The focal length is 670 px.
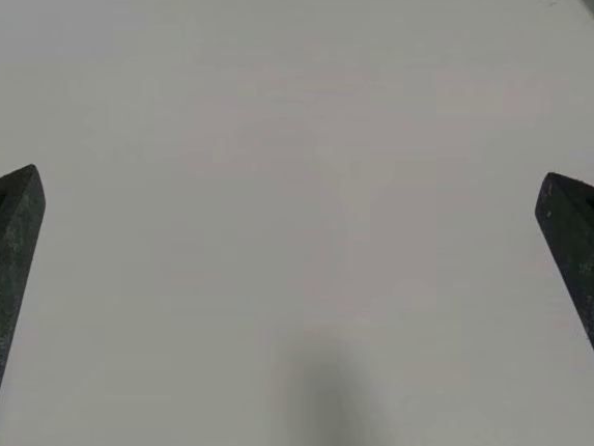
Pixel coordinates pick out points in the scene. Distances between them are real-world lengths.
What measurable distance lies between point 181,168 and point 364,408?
0.391 ft

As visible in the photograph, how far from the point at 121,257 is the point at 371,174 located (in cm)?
9.6

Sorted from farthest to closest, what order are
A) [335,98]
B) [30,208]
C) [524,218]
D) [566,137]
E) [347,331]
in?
1. [335,98]
2. [566,137]
3. [524,218]
4. [347,331]
5. [30,208]

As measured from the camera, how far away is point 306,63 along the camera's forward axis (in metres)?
0.304

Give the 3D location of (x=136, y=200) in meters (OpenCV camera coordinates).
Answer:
(-0.061, -0.008, 0.248)

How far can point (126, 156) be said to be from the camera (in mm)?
265

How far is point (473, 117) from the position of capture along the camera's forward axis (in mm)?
273

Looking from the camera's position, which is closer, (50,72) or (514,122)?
(514,122)

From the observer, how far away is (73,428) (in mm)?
185

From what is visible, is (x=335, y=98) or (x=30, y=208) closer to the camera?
(x=30, y=208)

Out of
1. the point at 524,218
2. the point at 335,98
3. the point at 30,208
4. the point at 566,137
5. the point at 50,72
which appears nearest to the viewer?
the point at 30,208

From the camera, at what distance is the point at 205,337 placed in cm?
20.5

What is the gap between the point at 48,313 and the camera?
0.699 ft

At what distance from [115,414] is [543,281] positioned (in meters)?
0.136

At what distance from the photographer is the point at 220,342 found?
0.204 metres

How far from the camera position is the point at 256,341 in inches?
8.02

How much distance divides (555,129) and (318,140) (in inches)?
3.56

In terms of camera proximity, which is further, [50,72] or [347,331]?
[50,72]

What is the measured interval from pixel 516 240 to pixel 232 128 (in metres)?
0.118

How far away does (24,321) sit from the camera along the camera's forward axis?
21.1 centimetres

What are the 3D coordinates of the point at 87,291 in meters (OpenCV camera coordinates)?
(-0.070, 0.023, 0.219)

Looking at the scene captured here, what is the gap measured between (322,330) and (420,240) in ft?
0.160

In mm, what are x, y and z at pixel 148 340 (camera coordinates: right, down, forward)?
(-46, 36, 205)
